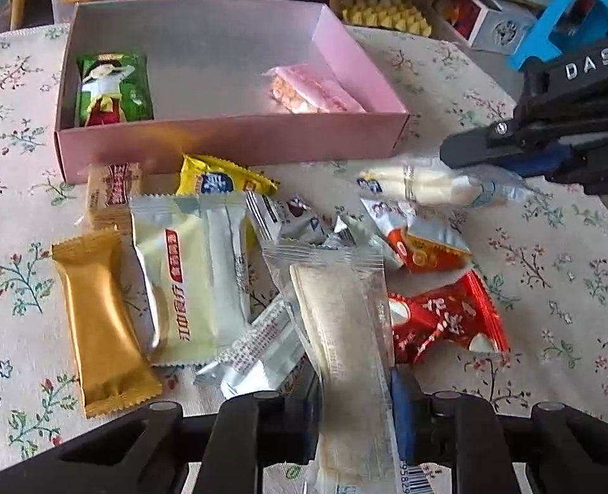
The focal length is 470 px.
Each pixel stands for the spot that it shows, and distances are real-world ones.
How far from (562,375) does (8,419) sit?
31.9cm

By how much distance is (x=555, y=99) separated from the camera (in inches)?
5.71

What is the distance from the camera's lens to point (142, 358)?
21.2 cm

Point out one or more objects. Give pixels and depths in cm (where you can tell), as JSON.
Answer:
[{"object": "green packet", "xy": [113, 87], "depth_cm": 27.6}, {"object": "long clear-wrapped pale wafer bar", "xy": [344, 334]}]

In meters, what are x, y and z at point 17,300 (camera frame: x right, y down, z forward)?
(-0.159, 0.027, 0.224)

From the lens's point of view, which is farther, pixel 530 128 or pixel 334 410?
pixel 530 128

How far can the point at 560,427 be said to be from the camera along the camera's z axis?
7.8 centimetres

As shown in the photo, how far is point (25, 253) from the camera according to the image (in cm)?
24.0

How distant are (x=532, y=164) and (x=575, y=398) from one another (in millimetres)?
159

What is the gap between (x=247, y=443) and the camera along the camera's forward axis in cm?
8.0

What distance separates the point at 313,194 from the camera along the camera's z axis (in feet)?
1.050

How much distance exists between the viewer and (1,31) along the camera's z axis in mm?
921

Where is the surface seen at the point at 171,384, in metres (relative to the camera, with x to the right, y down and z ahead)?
(-0.065, 0.065, 0.215)

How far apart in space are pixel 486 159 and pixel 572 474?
166mm

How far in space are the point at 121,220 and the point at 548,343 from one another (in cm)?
27.7

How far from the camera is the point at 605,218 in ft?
1.234

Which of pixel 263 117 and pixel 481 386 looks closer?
pixel 481 386

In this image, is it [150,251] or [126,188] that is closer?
[150,251]
